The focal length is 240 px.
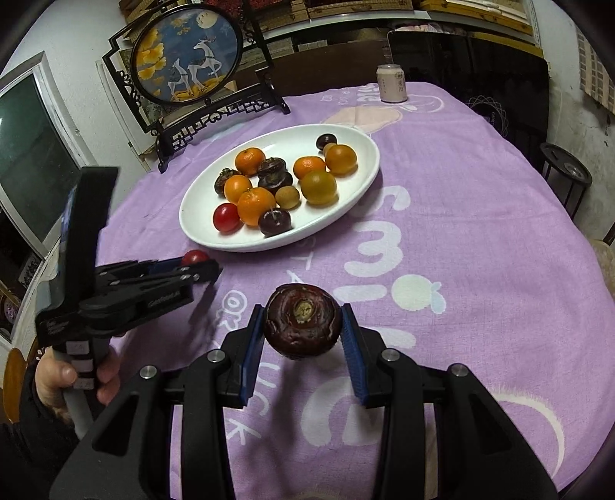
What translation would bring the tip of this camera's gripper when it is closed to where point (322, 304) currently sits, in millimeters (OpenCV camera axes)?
(7, -11, -17)

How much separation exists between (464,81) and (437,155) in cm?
266.3

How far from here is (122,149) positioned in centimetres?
106.2

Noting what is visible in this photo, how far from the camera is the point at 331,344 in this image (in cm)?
10.6

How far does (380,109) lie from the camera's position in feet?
1.327

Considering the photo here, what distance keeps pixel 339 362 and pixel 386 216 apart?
0.139 metres

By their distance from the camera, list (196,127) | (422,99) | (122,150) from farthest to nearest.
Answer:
(122,150) > (196,127) > (422,99)

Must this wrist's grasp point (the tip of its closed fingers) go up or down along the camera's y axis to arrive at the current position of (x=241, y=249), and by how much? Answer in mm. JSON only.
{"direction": "up", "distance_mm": 39}

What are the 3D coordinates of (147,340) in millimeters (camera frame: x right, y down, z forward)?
(-163, 93, 193)

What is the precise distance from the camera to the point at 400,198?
0.225m

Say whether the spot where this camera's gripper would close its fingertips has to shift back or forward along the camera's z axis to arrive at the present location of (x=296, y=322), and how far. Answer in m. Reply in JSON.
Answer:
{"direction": "back", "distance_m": 0.021}

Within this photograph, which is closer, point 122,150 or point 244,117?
point 244,117

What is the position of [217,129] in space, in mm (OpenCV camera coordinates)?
(-251, -353, 587)

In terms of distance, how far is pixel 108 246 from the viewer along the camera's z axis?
35.6 cm

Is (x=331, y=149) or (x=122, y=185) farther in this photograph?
(x=122, y=185)

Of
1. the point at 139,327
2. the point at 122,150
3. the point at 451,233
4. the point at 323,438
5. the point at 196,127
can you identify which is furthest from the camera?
the point at 122,150

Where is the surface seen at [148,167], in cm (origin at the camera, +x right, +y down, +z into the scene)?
(-107.0, -57.7, 129.7)

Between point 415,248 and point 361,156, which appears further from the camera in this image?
point 361,156

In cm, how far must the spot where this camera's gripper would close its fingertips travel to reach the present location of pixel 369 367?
6.0

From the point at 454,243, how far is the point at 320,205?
13.8 centimetres

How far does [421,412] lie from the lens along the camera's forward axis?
0.049 meters

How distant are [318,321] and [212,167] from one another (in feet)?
1.047

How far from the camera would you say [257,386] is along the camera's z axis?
148 millimetres

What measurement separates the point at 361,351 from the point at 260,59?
141.3cm

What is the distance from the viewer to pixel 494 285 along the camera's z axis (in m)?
0.137

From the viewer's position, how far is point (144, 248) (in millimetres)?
301

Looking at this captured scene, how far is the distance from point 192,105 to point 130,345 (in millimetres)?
1476
